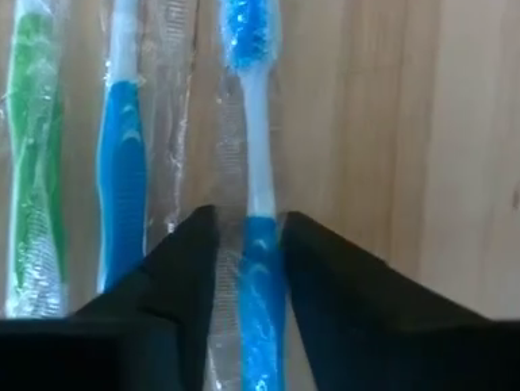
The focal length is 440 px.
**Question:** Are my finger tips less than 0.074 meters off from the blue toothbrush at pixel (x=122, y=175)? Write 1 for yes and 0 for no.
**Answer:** 1

